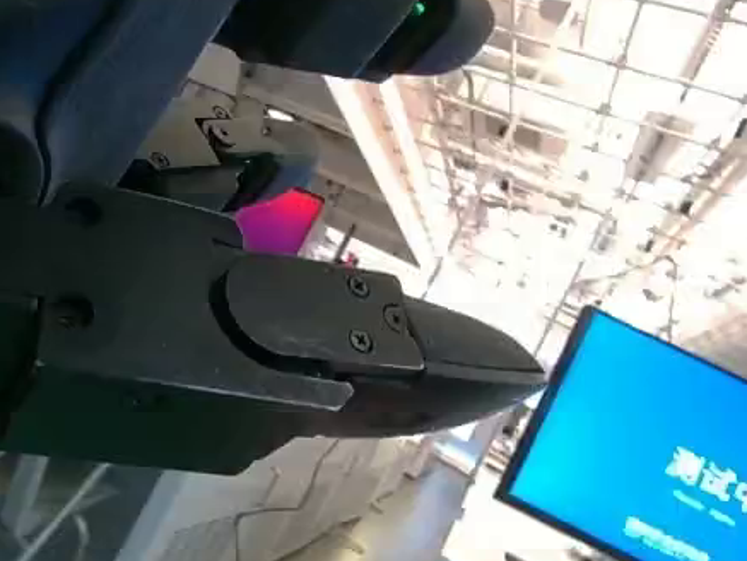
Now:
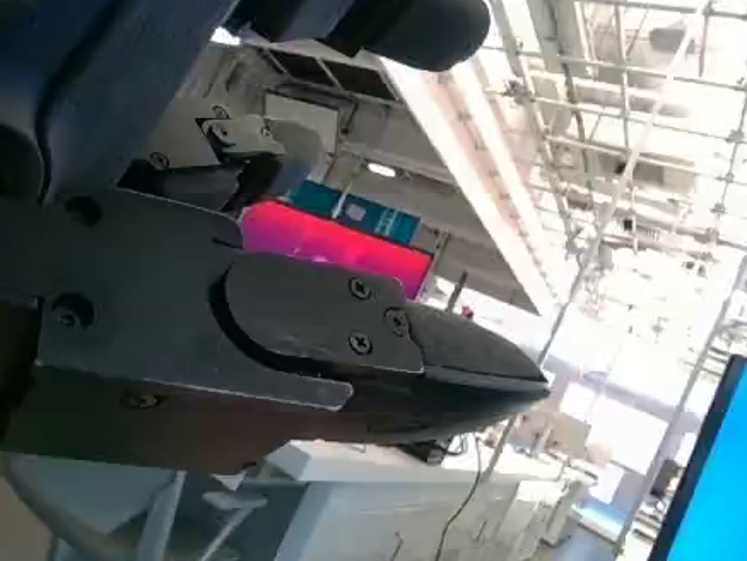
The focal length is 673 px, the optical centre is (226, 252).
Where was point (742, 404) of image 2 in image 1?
[590, 355]
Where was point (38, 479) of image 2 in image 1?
out of view
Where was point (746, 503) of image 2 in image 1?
[583, 438]
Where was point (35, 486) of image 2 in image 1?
out of view
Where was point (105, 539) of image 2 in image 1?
out of view
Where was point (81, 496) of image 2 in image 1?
out of view
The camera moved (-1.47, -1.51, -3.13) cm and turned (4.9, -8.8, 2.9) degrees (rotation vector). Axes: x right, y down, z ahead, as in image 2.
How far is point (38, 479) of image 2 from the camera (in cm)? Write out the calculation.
Same point in image 1: out of view, so can't triangulate
Estimated depth ≈ 148.1 cm
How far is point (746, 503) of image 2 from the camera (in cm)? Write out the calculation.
Same point in image 1: (583, 438)
Lens distortion: small
Without the rotation = (583, 438) rotated by (-4.9, 8.8, -2.9) degrees = (754, 501)
Shift in x = 754 - 746 = 8 px, too small to triangulate
Estimated depth ≈ 92.3 cm
